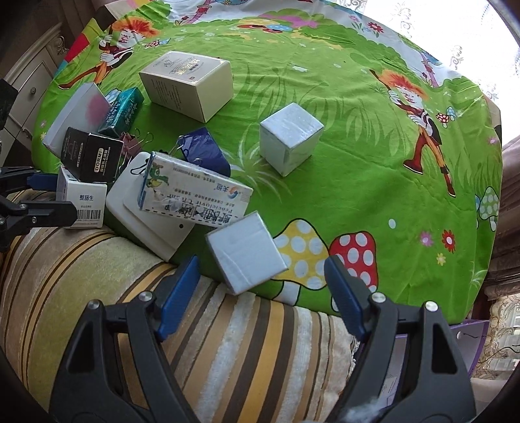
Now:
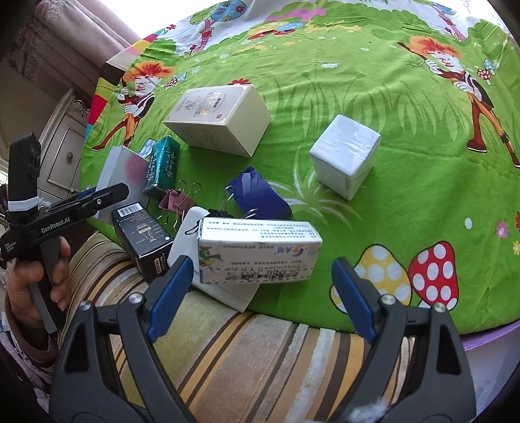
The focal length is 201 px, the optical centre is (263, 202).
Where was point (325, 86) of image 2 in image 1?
[289, 84]
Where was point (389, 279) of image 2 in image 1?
[310, 251]
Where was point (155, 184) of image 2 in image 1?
[112, 126]
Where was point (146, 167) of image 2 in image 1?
[108, 110]
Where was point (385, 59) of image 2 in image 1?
[351, 78]
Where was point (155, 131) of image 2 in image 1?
[123, 83]
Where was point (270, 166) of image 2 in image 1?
[220, 134]
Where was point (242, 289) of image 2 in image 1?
[173, 235]
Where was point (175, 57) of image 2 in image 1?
[165, 22]
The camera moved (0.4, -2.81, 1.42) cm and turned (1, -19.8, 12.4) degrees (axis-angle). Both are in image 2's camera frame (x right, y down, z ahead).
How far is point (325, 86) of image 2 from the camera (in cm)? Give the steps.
In image 1: (289, 84)
Lens distortion: too large to triangulate
Estimated depth ≈ 19.0 cm
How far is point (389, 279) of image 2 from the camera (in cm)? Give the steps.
In image 1: (310, 251)
Lens distortion: too large to triangulate
Estimated depth ≈ 11.7 cm
